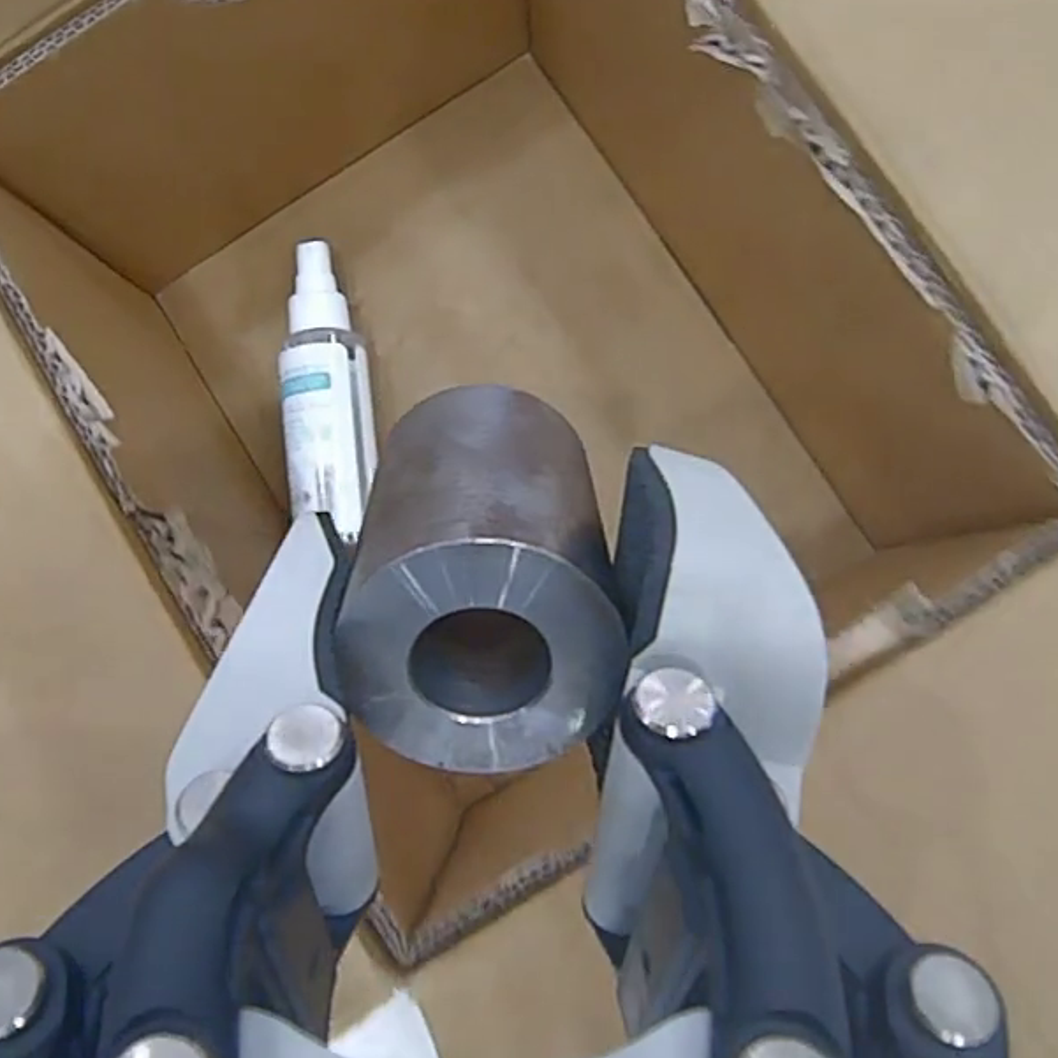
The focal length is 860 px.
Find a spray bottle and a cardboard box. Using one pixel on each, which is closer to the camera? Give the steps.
Spray bottle: at (323, 363), depth ≈ 36.2 cm
Cardboard box: at (770, 58), depth ≈ 24.7 cm
Depths: 24.7 < 36.2
Closer: cardboard box
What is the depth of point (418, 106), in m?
0.404
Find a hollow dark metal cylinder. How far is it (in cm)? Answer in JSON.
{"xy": [433, 673], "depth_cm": 11.1}
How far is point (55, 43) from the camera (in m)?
0.264
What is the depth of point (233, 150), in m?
0.355
